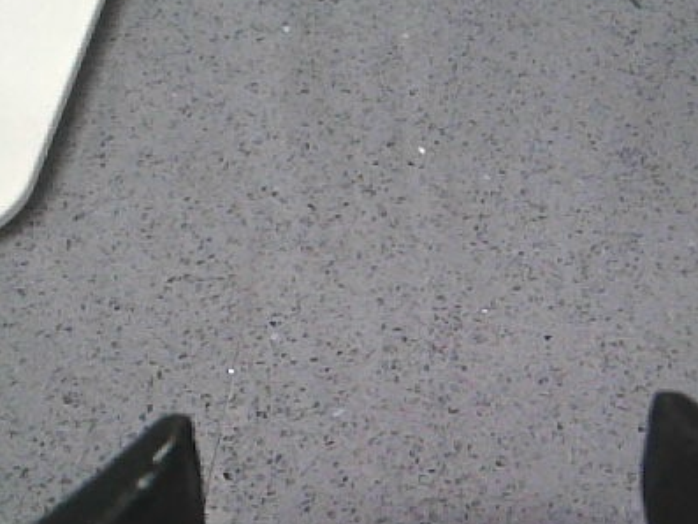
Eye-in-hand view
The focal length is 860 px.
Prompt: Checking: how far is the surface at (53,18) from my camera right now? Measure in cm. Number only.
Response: 42.3

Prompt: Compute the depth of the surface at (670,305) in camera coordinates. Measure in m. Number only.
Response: 0.344

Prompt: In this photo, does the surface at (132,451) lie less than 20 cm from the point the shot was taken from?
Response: yes

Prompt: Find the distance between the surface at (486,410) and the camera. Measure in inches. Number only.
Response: 12.6

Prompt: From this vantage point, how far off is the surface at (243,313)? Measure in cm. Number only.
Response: 34.2

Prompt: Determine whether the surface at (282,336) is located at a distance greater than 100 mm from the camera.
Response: yes

